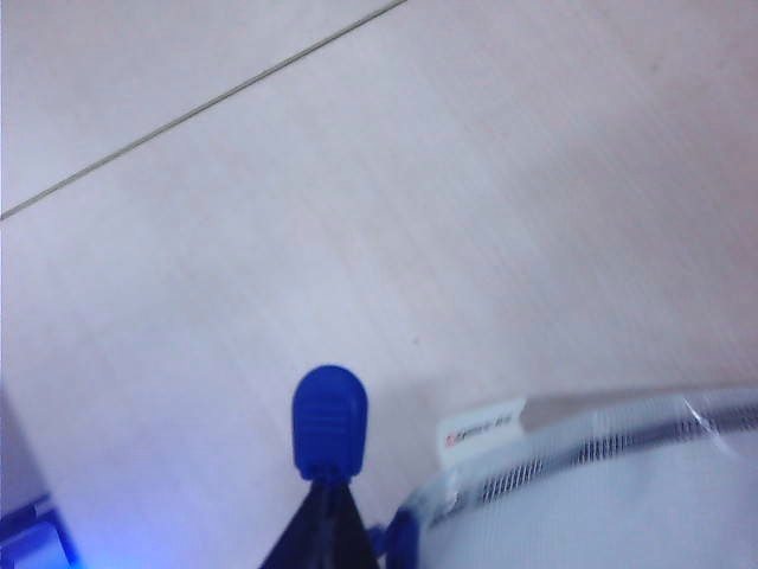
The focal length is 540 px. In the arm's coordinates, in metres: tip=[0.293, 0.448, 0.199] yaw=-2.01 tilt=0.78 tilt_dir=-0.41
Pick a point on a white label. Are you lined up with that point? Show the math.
White label: at (471, 433)
Where the gripper would land if lowered straight down: (378, 439)
Offset right in the image ≈ 0.042 m
Offset up in the image ≈ 0.004 m
Image right, in the arm's axes = (cos(yaw), sin(yaw)) = (cos(-2.01), sin(-2.01)) = (-0.425, -0.905)
Image up, in the arm's axes = (-sin(yaw), cos(yaw)) = (0.905, -0.425)
Move = offset right * image right + offset up * image up = 0.042 * (-0.425, -0.905) + 0.004 * (0.905, -0.425) = (-0.014, -0.040) m
New position = tip + move = (0.293, 0.448) + (-0.014, -0.040) = (0.279, 0.408) m
Length of the move = sqrt((-0.014)^2 + (-0.040)^2) = 0.042 m
Lined up (within 0.02 m)? 0.042 >= 0.02, so no
